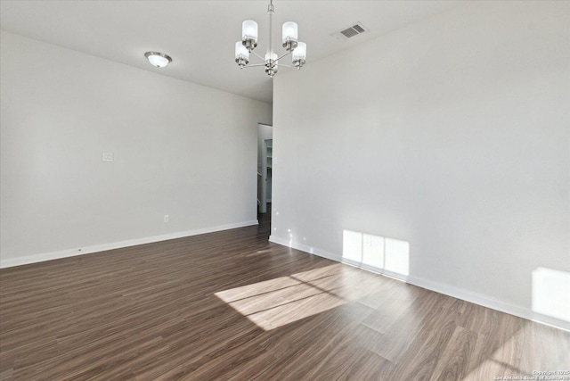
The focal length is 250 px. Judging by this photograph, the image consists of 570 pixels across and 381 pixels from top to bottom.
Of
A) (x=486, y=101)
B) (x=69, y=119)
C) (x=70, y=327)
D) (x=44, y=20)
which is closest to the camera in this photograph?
(x=70, y=327)

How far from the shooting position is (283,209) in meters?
4.14

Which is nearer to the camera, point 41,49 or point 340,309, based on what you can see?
point 340,309

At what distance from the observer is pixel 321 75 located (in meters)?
3.55

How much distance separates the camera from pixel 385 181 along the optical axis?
2934mm

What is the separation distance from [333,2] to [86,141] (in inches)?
147

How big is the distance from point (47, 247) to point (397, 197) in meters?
4.59

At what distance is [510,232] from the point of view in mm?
2152

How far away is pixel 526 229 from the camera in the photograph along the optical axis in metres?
2.09

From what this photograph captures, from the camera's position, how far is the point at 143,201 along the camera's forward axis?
4180 mm

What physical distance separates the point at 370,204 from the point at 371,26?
2030 millimetres

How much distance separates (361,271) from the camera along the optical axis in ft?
9.99

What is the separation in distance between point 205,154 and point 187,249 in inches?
76.3

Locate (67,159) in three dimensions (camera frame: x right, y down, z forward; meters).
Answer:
(-3.04, -0.43, 3.43)

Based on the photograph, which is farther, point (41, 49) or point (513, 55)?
point (41, 49)

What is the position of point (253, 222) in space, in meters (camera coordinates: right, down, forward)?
(-0.74, 0.75, 5.77)

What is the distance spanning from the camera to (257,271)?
3.01 metres

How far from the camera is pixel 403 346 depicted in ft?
5.59

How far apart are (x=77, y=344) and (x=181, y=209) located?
3049 mm

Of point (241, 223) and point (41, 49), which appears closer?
point (41, 49)

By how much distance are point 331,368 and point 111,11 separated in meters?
3.76

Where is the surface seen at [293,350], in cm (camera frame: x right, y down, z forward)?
(6, 108, 167)

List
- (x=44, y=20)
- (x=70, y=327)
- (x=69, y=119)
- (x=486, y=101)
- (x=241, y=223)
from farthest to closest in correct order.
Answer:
1. (x=241, y=223)
2. (x=69, y=119)
3. (x=44, y=20)
4. (x=486, y=101)
5. (x=70, y=327)
